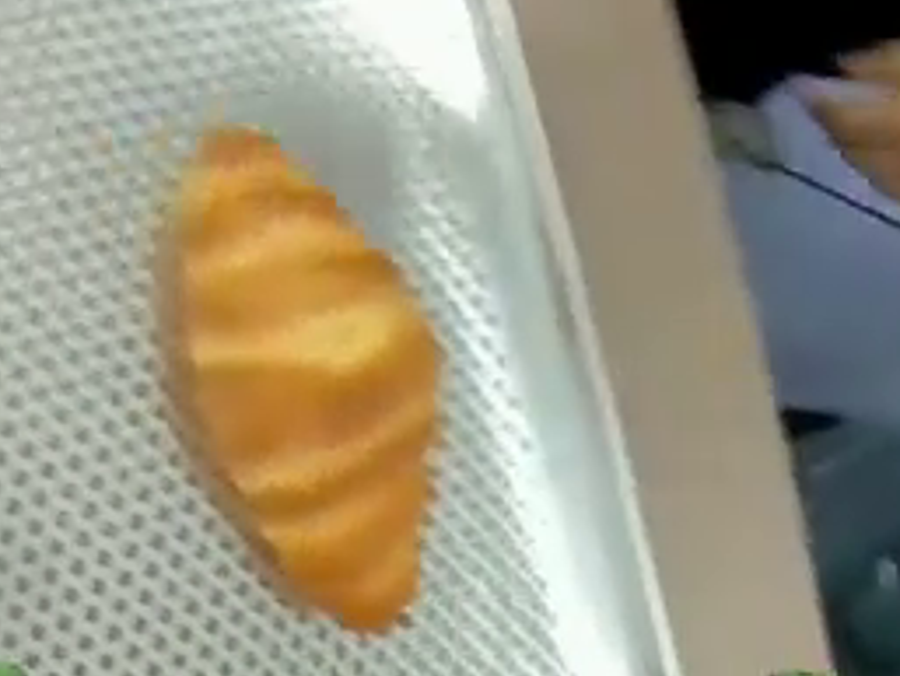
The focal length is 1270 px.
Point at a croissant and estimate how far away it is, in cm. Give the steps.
Location: (302, 352)
Opposite edges: (300, 170), (314, 608)
Size in the image = √((314 - 300)² + (608 - 170)²) = 438 px
Physical size ≈ 12.3 cm
Distance from the camera = focal length × physical size / size in the image = 1270 × 12.3 / 438 = 35.7 cm
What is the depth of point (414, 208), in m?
0.400
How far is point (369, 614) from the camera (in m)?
0.351
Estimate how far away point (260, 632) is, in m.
0.366
